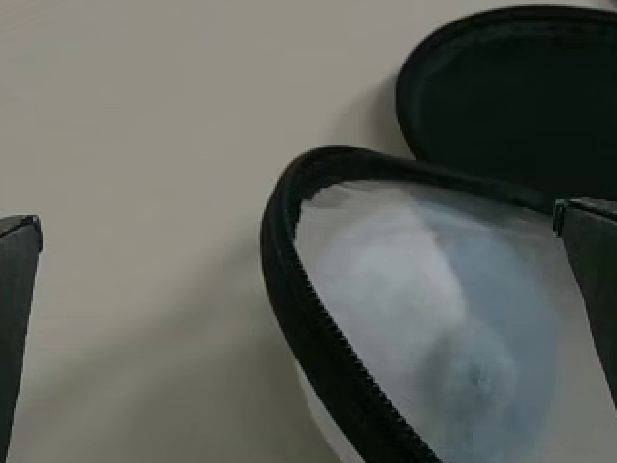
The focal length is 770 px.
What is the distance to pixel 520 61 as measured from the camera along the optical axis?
1.125 ft

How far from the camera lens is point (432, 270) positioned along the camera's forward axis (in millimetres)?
170

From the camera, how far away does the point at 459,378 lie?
16.1 centimetres

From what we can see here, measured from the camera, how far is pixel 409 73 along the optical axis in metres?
0.319

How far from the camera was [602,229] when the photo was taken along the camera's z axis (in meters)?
0.098

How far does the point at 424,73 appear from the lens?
0.328m
